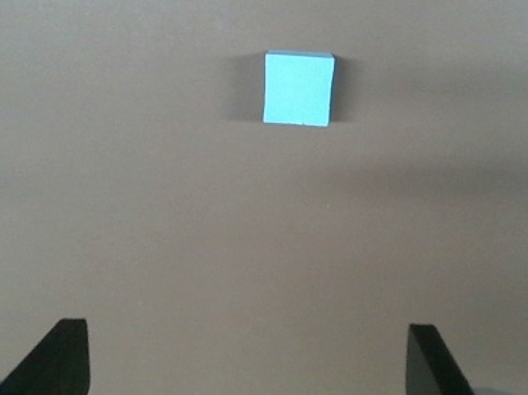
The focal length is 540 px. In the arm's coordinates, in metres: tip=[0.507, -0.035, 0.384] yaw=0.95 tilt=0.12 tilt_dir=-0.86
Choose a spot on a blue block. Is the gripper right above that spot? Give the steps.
Blue block: at (298, 77)
Where the gripper would land: (283, 131)
Gap right in the image ≈ 0.016 m
Gap up in the image ≈ 0.059 m
Image right, in the arm's axes = (cos(yaw), sin(yaw)) = (cos(0.95), sin(0.95)) = (0.582, 0.813)
Image up, in the arm's axes = (-sin(yaw), cos(yaw)) = (-0.813, 0.582)
Move = gap right × image right + gap up × image up = 0.016 × (0.582, 0.813) + 0.059 × (-0.813, 0.582) = (-0.039, 0.047) m
New position = tip + move = (0.507, -0.035) + (-0.039, 0.047) = (0.468, 0.012) m
Length of the move = √((-0.039)² + 0.047²) = 0.061 m
Lined up (within 0.02 m)? 0.061 ≥ 0.02, so no
